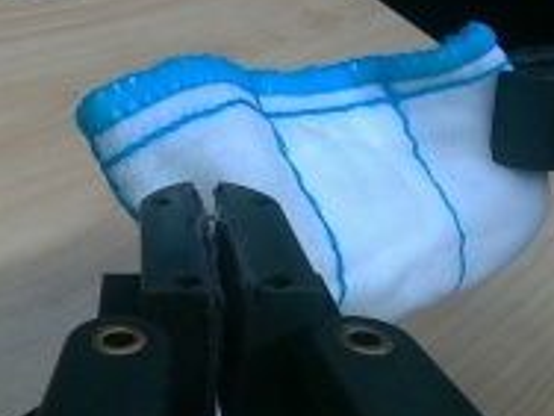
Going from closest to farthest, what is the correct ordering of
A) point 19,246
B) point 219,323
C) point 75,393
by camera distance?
1. point 75,393
2. point 219,323
3. point 19,246

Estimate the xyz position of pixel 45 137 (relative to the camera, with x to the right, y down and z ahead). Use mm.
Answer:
(-101, -31, 269)

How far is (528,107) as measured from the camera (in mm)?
157

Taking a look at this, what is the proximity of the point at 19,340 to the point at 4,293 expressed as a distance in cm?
1.9

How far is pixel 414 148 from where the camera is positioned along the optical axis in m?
0.148

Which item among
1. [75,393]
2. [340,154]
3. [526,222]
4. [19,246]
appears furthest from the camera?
[19,246]

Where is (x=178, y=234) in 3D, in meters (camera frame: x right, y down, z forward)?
(-0.014, 0.004, 0.089)

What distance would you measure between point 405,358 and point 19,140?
231 mm

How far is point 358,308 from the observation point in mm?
126

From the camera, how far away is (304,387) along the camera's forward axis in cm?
7.6

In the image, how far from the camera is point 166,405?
0.062 m

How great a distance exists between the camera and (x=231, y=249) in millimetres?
87

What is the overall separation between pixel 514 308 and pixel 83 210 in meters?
0.203

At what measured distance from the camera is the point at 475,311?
0.308 meters

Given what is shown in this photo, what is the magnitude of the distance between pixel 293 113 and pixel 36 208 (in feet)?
0.499

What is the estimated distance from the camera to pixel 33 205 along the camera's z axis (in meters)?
0.242

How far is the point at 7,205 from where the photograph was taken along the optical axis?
0.236 metres

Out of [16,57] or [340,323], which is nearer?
[340,323]

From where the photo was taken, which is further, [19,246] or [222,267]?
[19,246]

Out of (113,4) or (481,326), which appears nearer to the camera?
(481,326)

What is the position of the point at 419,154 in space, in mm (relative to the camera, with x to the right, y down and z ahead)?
(30, -11, 148)

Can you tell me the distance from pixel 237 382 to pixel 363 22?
16.78 inches
